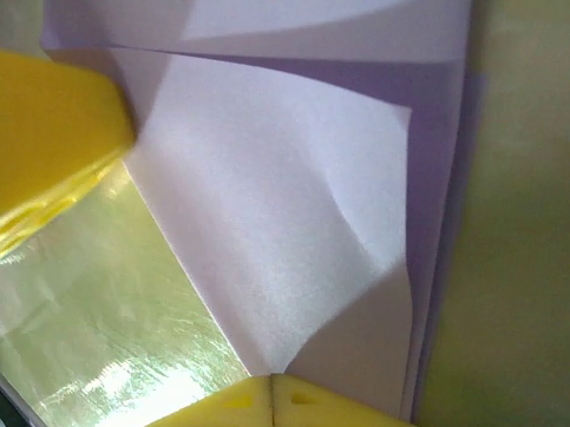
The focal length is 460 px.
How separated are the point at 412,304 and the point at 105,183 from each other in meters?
0.08

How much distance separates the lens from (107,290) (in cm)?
13.5

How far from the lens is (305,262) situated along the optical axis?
0.08m

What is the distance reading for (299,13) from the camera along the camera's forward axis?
0.208 feet

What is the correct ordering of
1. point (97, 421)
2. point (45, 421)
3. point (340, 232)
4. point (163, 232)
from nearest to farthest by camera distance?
point (340, 232), point (163, 232), point (97, 421), point (45, 421)

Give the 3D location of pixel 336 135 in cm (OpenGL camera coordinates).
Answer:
(0.7, 1.1, -6.6)

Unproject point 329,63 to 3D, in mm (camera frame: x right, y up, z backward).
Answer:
(6, 20, -63)

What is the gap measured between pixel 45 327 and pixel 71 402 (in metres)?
0.04

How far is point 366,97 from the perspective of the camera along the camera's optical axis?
0.06 m

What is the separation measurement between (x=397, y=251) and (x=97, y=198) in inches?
3.40

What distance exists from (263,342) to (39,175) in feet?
0.17

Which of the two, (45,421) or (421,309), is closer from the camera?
(421,309)

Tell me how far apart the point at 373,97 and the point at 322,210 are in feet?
0.06

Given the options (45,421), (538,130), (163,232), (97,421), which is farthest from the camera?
(45,421)

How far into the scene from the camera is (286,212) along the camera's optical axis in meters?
0.08

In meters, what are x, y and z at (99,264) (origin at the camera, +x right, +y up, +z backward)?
(-0.055, -0.015, -0.133)

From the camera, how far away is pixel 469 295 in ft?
0.20

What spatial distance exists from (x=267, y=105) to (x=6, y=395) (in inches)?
13.22

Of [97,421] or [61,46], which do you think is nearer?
[61,46]

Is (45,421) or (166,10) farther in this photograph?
(45,421)

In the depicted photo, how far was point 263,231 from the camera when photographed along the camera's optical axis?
8.2 cm

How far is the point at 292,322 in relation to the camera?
0.09 m

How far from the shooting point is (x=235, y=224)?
0.09 m
